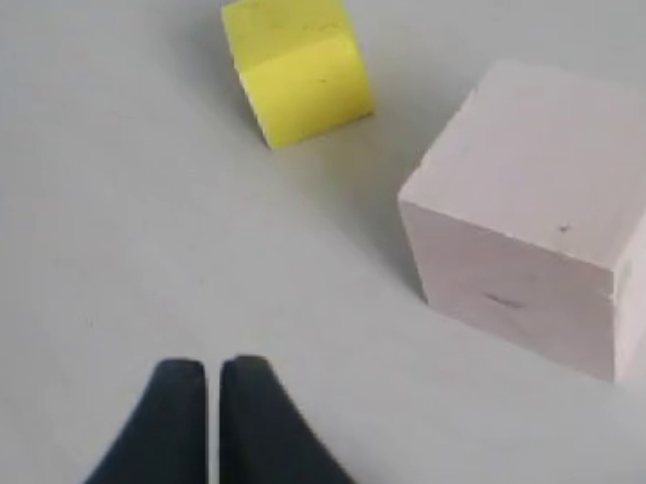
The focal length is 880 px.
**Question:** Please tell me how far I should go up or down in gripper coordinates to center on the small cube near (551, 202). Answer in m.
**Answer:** It's 0.043 m down.

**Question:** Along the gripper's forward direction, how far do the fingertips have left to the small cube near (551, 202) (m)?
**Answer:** Still 0.187 m.

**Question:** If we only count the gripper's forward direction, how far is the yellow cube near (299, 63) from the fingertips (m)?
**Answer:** About 0.340 m.

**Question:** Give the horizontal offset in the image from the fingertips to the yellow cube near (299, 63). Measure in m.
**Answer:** Approximately 0.052 m to the right.

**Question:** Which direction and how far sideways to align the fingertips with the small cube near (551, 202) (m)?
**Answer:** My estimate is 0.123 m to the right.

